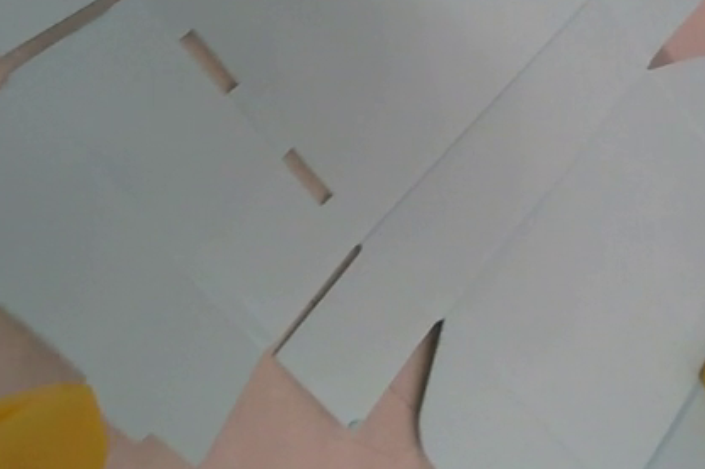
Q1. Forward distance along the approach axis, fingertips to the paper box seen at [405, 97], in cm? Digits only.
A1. 15.8

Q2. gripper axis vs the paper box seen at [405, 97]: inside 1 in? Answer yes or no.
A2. Yes.

